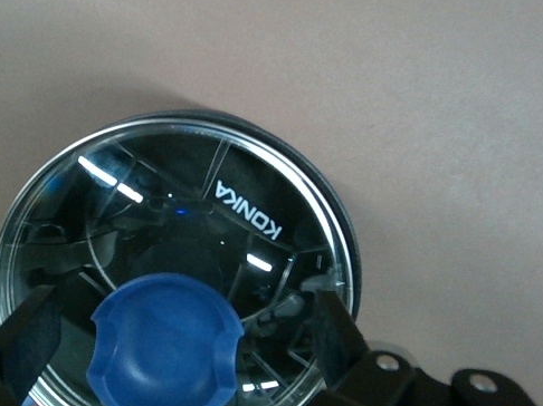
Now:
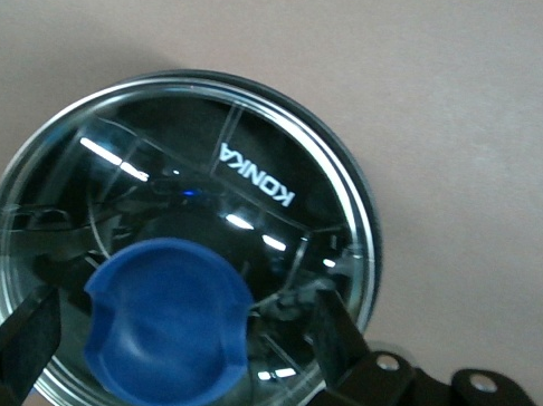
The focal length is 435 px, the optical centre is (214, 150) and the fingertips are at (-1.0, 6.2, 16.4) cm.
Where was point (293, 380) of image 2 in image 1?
[276, 392]
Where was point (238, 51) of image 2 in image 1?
[232, 82]
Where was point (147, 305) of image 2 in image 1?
[147, 333]
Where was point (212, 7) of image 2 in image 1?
[209, 40]
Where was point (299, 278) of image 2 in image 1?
[284, 296]
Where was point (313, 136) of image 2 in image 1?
[301, 175]
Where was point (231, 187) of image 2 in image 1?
[221, 211]
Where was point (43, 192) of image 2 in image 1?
[41, 208]
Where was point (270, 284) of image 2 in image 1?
[258, 306]
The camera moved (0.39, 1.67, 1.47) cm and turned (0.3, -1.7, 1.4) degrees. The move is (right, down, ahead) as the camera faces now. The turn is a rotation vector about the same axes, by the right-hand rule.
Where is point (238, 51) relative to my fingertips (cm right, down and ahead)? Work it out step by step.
In image 1: (232, 82)
Lens distortion: small
Without the rotation = (232, 82) rotated by (-0.3, 1.7, -1.4) degrees = (243, 84)
Disparity in y = 84 − 51 = 33 px
Pixels from centre = 84 − 150 = -66 px
Depth = (focal length × move down − pixels from centre × move ahead) / disparity = (435 × 1.67 − (-66) × 1.47) / 33 = (726.45 − (-97.02)) / 33 = 823.47 / 33 = 25.0 cm
Right of the camera = (x − centre x) × depth / focal length = (238 − 214) × 25.0 / 435 = 1.4 cm
Down from the camera = (y − centre y) × depth / focal length = (51 − 150) × 25.0 / 435 = -5.7 cm
From the fingertips = (right, down, depth) − fingertips = (1.4, -5.7, 25.0) − (-1.0, 6.2, 16.4) = (2.4, -11.9, 8.6) cm
If I closed now, would that point be between the fingertips? no
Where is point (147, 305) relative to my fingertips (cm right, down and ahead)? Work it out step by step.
In image 1: (147, 333)
Lens distortion: small
Without the rotation = (147, 333) rotated by (-0.3, 1.7, -1.4) degrees = (165, 336)
Disparity in y = 336 − 305 = 31 px
Pixels from centre = 336 − 150 = 186 px
Depth = (focal length × move down − pixels from centre × move ahead) / disparity = (435 × 1.67 − 186 × 1.47) / 31 = (726.45 − 273.42) / 31 = 453.03 / 31 = 14.6 cm
Right of the camera = (x − centre x) × depth / focal length = (147 − 214) × 14.6 / 435 = -2.2 cm
Down from the camera = (y − centre y) × depth / focal length = (305 − 150) × 14.6 / 435 = 5.2 cm
From the fingertips = (right, down, depth) − fingertips = (-2.2, 5.2, 14.6) − (-1.0, 6.2, 16.4) = (-1.2, -1.0, -1.8) cm
If I closed now, would that point be between the fingertips? maybe
